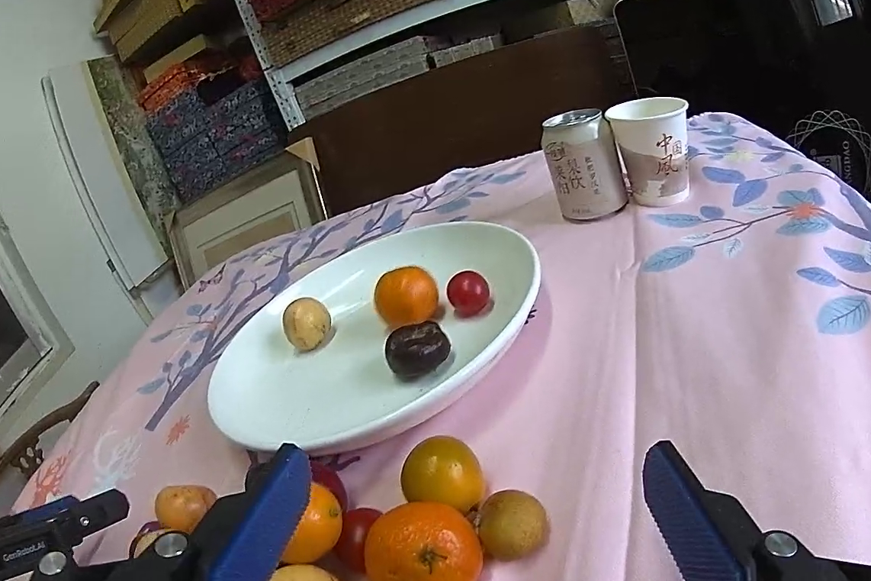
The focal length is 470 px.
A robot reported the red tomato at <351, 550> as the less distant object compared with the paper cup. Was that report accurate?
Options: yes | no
yes
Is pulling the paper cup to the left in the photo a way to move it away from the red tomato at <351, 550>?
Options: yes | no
no
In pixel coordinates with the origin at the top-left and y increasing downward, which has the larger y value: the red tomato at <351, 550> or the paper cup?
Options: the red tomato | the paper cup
the red tomato
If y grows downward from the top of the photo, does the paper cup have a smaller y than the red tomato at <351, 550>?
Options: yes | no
yes
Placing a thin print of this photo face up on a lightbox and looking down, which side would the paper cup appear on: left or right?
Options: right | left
right
